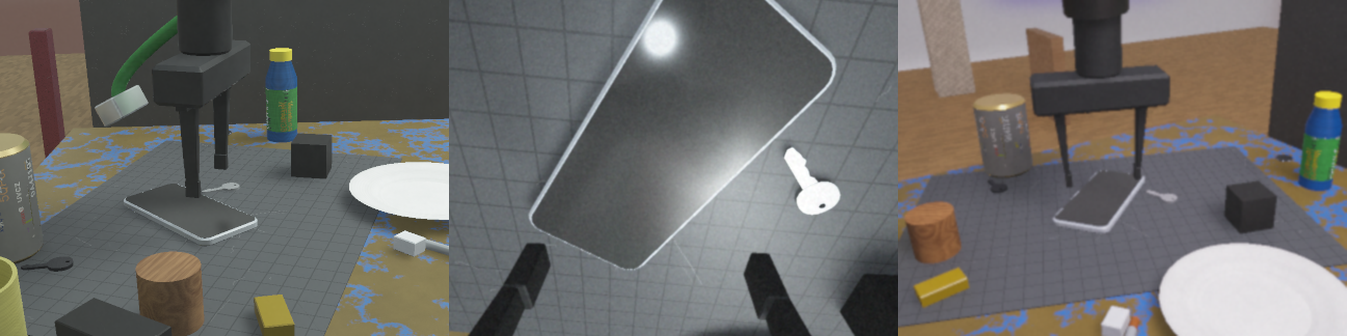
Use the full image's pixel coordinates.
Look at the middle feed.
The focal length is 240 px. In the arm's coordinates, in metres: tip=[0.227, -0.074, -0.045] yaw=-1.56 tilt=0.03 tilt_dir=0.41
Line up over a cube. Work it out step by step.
Cube: at (886, 312)
Where the gripper would land: (650, 203)
Error right in the picture ~ 0.138 m
Error up in the picture ~ -0.059 m
Picture right, in the arm's axes = (cos(yaw), sin(yaw)) = (cos(-1.56), sin(-1.56)) = (0.011, -1.000)
Picture up, in the arm's axes = (-sin(yaw), cos(yaw)) = (1.000, 0.011)
Move = error right * picture right + error up * picture up = 0.138 * (0.011, -1.000) + (-0.059) * (1.000, 0.011) = (-0.057, -0.139) m
Target = tip + move = (0.227, -0.074) + (-0.057, -0.139) = (0.170, -0.213) m
Length of the move = sqrt((-0.057)**2 + (-0.139)**2) = 0.150 m
Lined up before the move (within 0.02 m)? 0.150 >= 0.02, so no
